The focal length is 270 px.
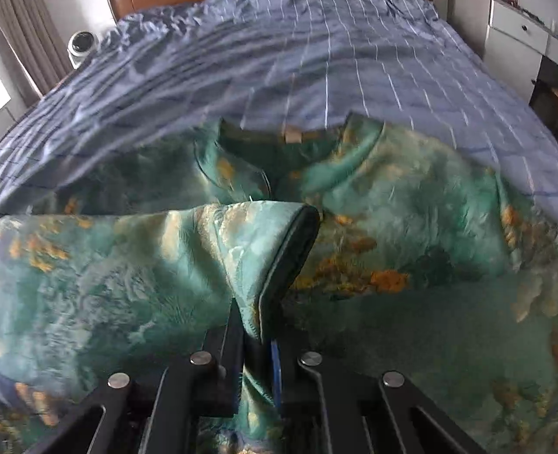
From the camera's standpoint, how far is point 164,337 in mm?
119

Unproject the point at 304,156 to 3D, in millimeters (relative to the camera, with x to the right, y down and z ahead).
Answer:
(22, -61, 227)

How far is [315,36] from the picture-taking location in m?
0.55

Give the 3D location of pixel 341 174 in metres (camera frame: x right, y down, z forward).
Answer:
(0.051, -0.042, 0.210)

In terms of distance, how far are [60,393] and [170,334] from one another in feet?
0.27

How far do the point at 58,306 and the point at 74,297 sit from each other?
0.050 feet

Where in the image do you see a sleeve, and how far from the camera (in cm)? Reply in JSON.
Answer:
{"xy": [155, 264], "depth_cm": 14.1}

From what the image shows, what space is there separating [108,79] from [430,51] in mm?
850

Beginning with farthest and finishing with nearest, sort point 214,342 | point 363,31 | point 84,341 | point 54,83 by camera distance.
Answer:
1. point 54,83
2. point 363,31
3. point 84,341
4. point 214,342

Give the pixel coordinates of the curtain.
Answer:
(12, 11)

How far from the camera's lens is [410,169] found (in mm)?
198

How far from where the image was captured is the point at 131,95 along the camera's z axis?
409mm

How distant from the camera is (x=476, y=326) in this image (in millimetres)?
105

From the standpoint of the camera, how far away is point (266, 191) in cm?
19.9

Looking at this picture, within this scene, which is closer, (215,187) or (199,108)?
(215,187)

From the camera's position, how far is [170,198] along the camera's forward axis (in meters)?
0.21

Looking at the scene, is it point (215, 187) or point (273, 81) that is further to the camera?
point (273, 81)

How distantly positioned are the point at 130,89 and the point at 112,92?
0.07 m

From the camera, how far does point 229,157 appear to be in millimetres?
213
